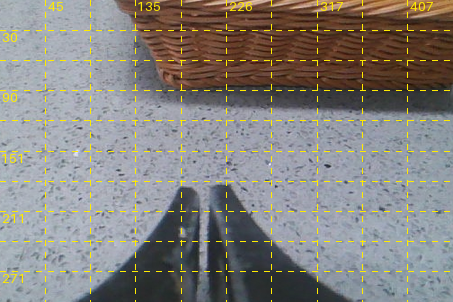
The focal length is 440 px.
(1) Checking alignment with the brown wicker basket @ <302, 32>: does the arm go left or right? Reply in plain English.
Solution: Right for the brown wicker basket @ <302, 32>.
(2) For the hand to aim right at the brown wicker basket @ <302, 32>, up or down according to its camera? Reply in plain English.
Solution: It's up.
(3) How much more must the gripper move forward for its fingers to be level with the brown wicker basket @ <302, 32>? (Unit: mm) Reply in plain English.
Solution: Approximately 99mm.
